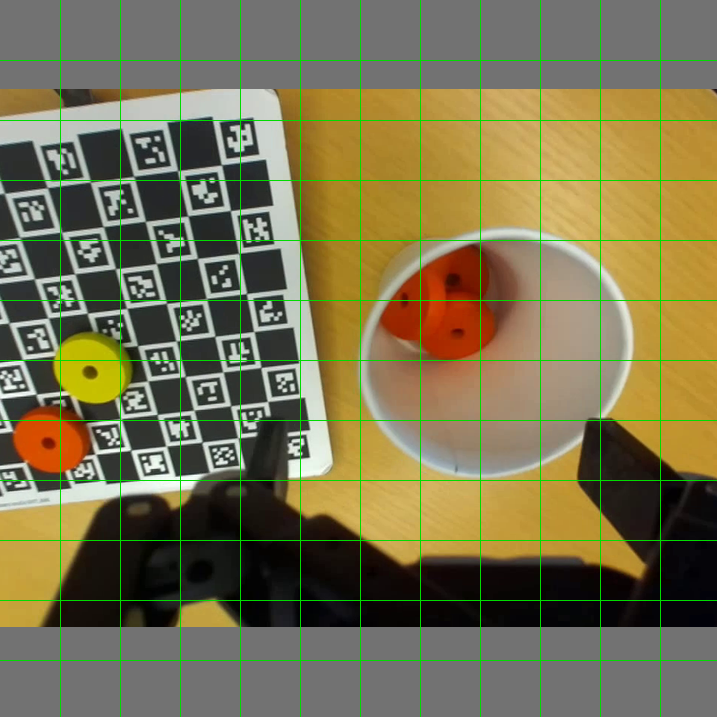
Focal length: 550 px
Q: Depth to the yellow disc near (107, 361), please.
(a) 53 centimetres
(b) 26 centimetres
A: b
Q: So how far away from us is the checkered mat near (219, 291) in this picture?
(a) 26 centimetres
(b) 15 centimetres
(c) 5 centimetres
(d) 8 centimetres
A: a
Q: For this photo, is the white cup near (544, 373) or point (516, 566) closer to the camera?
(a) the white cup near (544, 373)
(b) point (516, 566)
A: b
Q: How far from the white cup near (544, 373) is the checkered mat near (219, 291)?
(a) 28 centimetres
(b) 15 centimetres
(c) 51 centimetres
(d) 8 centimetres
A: b
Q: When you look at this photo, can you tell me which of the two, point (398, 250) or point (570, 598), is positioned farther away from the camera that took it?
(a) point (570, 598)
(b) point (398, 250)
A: b
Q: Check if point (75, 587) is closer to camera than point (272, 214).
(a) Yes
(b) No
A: a
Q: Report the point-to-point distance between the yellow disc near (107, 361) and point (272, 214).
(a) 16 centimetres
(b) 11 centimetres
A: b
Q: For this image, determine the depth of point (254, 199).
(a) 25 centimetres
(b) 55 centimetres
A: a
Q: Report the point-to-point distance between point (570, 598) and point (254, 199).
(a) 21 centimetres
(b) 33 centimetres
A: a
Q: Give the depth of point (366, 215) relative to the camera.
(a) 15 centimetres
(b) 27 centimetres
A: b
